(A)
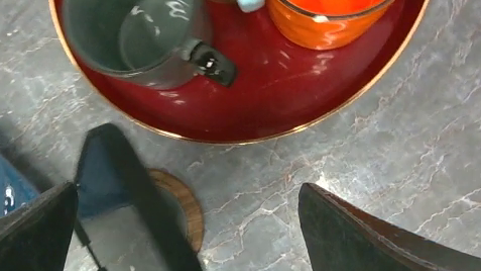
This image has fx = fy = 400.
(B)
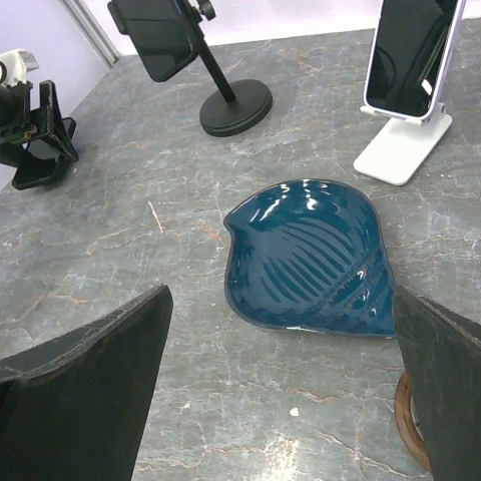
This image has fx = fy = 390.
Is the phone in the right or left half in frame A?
Left.
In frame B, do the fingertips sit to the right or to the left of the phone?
Left.
